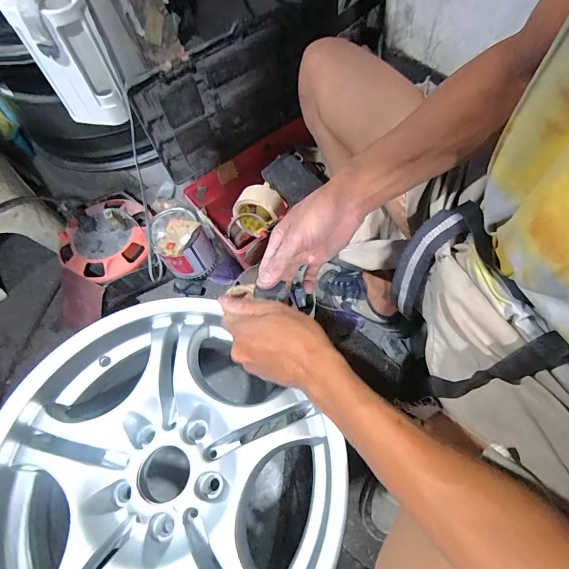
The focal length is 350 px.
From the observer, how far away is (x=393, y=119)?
1.561 ft

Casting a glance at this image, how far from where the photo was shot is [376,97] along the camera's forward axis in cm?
46.3

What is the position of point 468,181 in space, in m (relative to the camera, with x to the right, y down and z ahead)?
(0.223, -0.123, 0.401)

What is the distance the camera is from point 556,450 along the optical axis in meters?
0.254

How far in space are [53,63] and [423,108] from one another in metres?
0.484

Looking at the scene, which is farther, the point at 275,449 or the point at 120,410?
the point at 120,410

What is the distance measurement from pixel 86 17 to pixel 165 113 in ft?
0.488

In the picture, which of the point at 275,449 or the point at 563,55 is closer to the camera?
the point at 563,55

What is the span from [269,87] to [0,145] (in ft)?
2.106

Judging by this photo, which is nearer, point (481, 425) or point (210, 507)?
point (481, 425)

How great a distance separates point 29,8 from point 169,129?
8.46 inches

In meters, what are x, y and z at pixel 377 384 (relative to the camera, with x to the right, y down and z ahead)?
(0.178, 0.188, 0.634)

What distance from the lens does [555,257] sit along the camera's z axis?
22.9 cm

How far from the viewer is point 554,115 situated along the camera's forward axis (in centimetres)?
23.6

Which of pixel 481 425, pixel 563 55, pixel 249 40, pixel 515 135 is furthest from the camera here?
pixel 249 40

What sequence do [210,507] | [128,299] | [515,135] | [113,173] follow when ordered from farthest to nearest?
1. [113,173]
2. [128,299]
3. [210,507]
4. [515,135]

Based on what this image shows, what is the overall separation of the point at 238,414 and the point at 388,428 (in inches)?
10.13

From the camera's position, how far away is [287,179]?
0.731 m

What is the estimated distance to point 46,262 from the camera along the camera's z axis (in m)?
0.824

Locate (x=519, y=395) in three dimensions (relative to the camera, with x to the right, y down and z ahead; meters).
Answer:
(0.219, 0.104, 0.302)

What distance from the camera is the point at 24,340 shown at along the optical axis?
0.764 meters

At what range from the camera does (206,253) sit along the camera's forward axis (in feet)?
2.417

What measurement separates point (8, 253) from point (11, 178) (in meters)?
0.163
